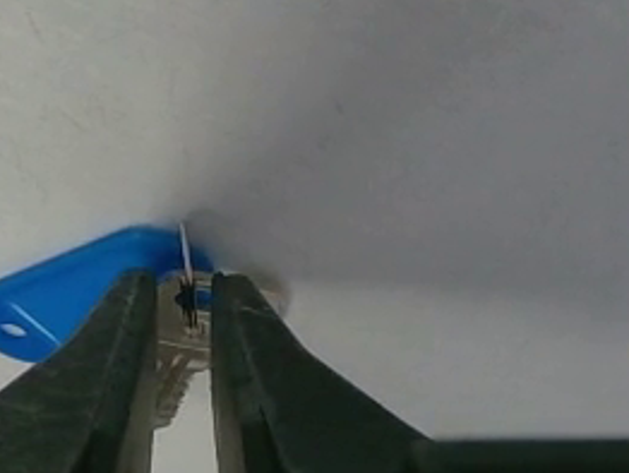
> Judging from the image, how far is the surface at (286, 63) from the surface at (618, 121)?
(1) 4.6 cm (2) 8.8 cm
(1)
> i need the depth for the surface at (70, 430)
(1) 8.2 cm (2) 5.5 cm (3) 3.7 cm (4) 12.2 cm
(1)
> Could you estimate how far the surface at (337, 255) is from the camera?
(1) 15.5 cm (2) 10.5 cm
(1)
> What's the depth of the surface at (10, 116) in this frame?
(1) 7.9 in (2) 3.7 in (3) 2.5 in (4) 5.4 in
(4)
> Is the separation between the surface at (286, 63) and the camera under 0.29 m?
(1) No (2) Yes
(2)
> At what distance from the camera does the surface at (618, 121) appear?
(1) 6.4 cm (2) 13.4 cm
(2)
